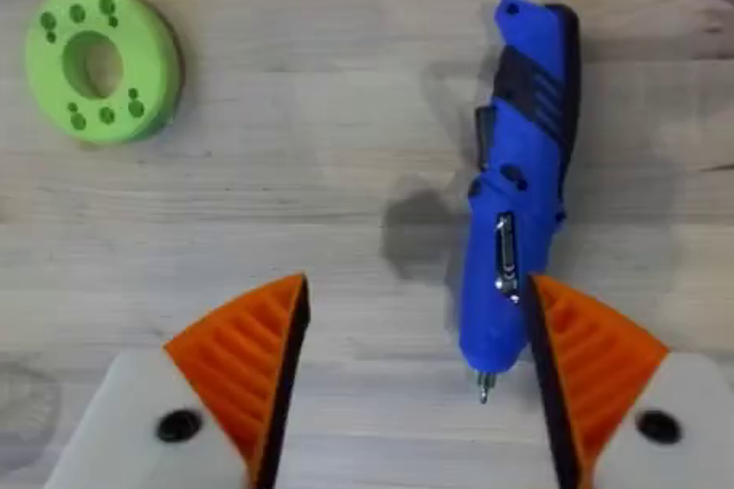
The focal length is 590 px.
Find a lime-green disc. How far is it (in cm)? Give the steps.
Location: (112, 119)
Edge pixels: (26, 68), (180, 68)
Apparent span = 180 - 26 = 154 px
Physical span: about 9.0 cm
Distance = focal length * physical span / apparent span = 590 * 9.0 / 154 = 34.5 cm
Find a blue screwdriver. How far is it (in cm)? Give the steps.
Location: (526, 124)
Edge pixels: (469, 196), (562, 208)
Apparent span = sqrt((562 - 469)^2 + (208 - 196)^2) = 94 px
Physical span: about 5.1 cm
Distance = focal length * physical span / apparent span = 590 * 5.1 / 94 = 32.0 cm
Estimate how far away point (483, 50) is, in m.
0.336
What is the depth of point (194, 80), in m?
0.357
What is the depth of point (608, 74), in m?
0.332
